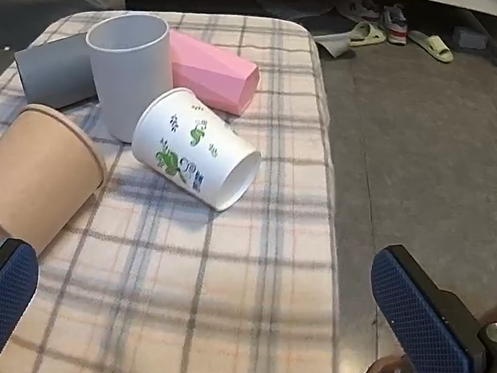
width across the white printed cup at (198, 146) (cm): 5.9
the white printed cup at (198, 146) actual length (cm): 10.2
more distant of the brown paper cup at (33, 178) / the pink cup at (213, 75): pink cup
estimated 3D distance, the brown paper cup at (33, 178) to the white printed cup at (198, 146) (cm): 11.6
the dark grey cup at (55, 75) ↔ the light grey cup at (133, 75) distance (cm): 11.0
